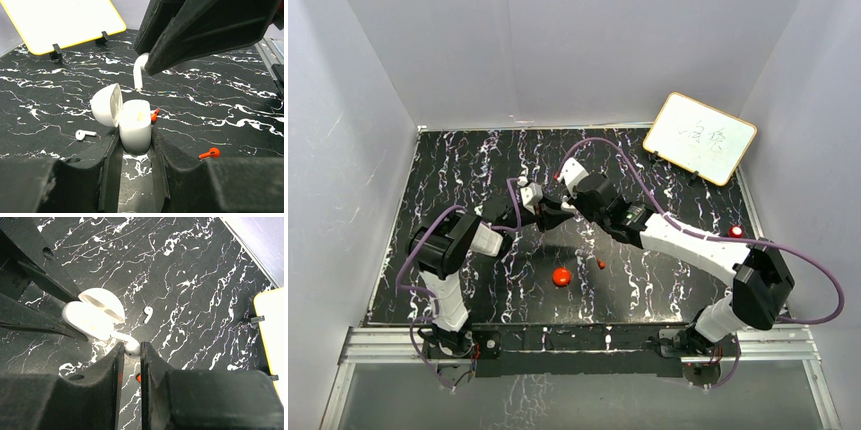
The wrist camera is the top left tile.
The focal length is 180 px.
Distance from camera to the spot at <199, 70>: does it exceed 10 inches? Yes or no?
Answer:
Yes
whether the spot at <23, 152> is farther from the viewer than the spot at <115, 138>
Yes or no?
Answer:
Yes
Find the distance between the white charging case at pixel <134, 127> and the spot at <199, 70>. [inches] Just the number.
Answer:
15.7
distance from camera to the white charging case at pixel <134, 127>? [inches] Just the number.
Answer:
4.0
Which one is closer up, the spot at <129, 42> or the spot at <114, 93>?
Answer:
spot at <114, 93>
Measure the straight-line distance from the spot at <23, 152> to the spot at <115, 138>. [inches] Just the number.
Answer:
9.1
